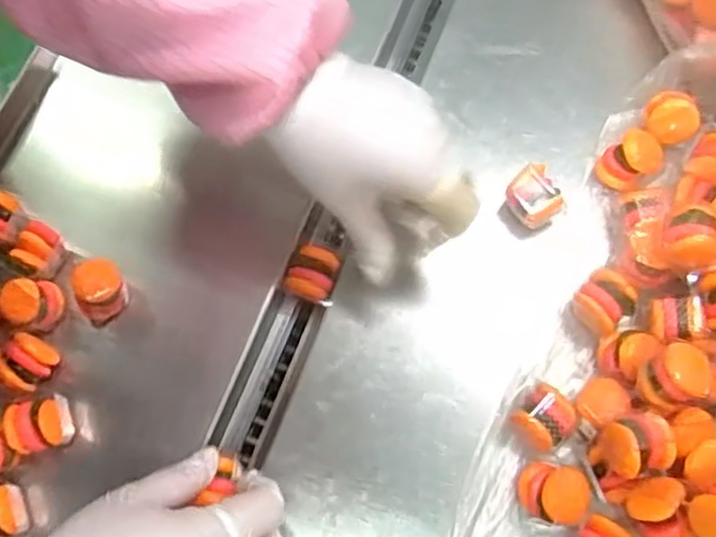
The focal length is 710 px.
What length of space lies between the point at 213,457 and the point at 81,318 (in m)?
0.132

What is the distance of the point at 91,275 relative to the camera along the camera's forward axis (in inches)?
16.76

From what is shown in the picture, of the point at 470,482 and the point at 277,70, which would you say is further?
the point at 470,482

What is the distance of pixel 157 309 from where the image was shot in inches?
17.58

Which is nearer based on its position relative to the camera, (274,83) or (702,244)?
(274,83)

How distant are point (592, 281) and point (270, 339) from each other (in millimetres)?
198

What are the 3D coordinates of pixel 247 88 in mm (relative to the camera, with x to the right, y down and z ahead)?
(-52, -85, 334)

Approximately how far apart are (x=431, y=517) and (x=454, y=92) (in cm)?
27.5

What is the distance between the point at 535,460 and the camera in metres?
0.397

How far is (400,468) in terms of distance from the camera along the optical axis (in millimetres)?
408

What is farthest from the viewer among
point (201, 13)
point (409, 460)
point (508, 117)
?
point (508, 117)

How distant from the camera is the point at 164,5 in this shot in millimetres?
318

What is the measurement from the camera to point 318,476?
0.407 metres

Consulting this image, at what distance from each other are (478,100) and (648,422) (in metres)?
0.238

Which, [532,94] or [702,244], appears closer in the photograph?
[702,244]

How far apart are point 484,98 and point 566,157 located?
70 millimetres

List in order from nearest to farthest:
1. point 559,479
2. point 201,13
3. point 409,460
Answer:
point 201,13 < point 559,479 < point 409,460

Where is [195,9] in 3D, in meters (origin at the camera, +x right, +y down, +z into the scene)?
(-0.073, -0.117, 0.322)

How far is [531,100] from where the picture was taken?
479mm

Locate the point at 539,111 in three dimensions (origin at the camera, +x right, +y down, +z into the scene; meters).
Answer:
(0.121, -0.105, 0.475)

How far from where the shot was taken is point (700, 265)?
39.3 cm

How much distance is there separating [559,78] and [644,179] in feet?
0.328

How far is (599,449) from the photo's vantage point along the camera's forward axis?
1.258 feet
